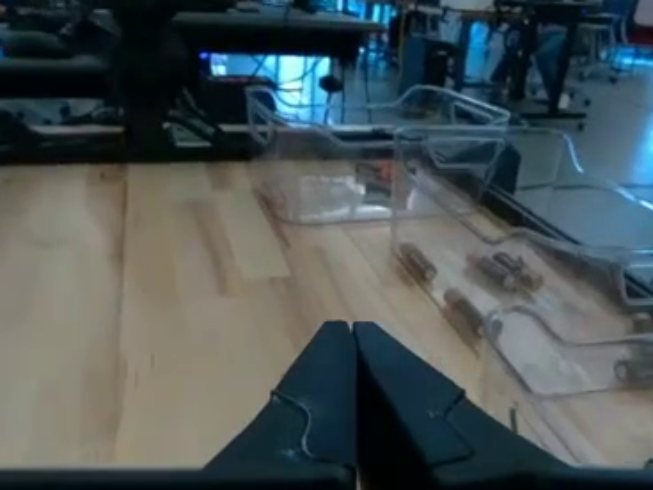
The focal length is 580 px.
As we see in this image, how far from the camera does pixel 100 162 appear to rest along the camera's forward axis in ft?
2.273

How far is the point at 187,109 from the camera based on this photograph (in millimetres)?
717

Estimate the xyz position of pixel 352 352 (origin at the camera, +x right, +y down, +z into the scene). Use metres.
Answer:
(0.004, 0.017, 0.089)

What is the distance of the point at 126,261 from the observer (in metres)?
0.470

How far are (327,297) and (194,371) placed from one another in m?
0.132

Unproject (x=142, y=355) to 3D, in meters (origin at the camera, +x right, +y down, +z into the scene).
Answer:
(-0.118, 0.071, 0.360)

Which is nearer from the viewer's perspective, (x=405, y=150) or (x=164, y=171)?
(x=405, y=150)

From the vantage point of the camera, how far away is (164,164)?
70.3cm

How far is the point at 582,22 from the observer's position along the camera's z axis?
14.876 feet

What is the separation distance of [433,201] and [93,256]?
35.7cm

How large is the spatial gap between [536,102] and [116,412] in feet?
16.253

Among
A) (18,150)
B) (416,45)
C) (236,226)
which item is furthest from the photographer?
(416,45)

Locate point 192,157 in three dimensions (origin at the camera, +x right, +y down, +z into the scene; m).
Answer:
(-0.171, -0.112, 0.722)

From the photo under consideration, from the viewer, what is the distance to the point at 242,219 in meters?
0.571

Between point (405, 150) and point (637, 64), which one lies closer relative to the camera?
point (405, 150)

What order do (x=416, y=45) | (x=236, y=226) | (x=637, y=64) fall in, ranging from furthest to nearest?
(x=637, y=64)
(x=416, y=45)
(x=236, y=226)

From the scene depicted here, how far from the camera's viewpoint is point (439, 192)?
2.054 feet

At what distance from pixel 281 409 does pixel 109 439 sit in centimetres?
26.3

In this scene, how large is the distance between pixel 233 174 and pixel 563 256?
14.67 inches

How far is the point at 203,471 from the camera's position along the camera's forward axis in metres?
0.035

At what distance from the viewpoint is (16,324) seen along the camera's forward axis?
377 mm

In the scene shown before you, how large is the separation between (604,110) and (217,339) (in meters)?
5.092

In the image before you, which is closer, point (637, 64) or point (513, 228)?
point (513, 228)
